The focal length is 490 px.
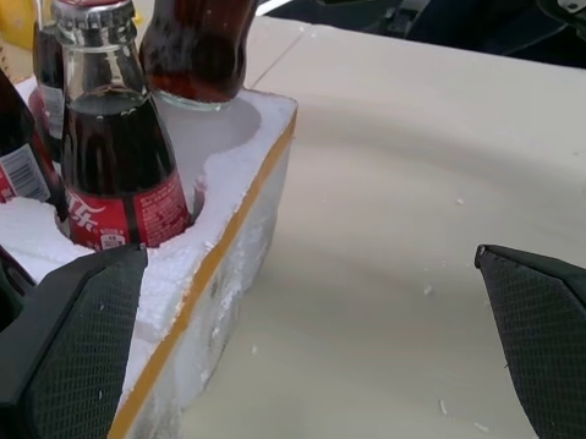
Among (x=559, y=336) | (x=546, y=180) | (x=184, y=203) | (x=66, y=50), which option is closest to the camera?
(x=559, y=336)

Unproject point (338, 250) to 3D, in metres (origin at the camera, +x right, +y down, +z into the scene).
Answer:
(0.031, 0.021, 0.340)

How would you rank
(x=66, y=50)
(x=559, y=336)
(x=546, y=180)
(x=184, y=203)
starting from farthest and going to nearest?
(x=546, y=180) > (x=184, y=203) > (x=66, y=50) > (x=559, y=336)

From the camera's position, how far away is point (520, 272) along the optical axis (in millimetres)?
88

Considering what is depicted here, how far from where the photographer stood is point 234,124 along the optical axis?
28.1 cm

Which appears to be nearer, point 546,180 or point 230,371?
point 230,371

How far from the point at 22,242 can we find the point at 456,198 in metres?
0.32

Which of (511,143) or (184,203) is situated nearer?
(184,203)

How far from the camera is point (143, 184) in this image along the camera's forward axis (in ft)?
0.65

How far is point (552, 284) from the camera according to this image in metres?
0.08

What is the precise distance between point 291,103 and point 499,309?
0.22 m

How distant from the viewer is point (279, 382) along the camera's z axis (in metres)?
0.26

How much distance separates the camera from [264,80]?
0.55m

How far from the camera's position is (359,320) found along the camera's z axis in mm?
294

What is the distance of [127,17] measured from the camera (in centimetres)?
16.9

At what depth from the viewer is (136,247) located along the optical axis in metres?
0.10

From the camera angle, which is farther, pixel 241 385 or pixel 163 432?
pixel 241 385

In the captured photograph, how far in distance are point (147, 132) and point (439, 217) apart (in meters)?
0.26

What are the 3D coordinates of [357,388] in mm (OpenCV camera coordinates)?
(35, 91, 260)

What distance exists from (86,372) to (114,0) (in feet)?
0.47

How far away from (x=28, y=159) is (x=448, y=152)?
35.6 centimetres

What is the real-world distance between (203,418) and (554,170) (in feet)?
1.24

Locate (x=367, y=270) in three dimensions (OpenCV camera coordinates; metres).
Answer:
(0.050, 0.035, 0.327)
